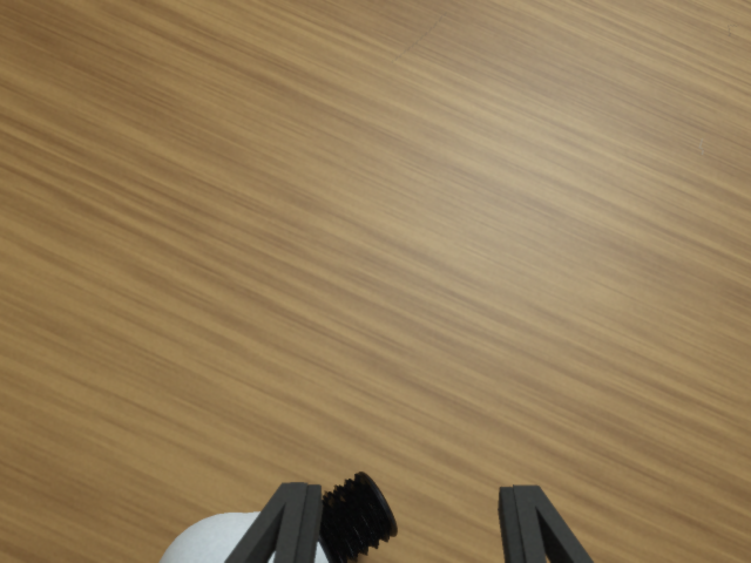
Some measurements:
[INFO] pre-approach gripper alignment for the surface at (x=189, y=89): Left: 6.6 centimetres and up: 2.5 centimetres
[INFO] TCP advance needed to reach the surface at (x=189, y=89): 14.5 centimetres
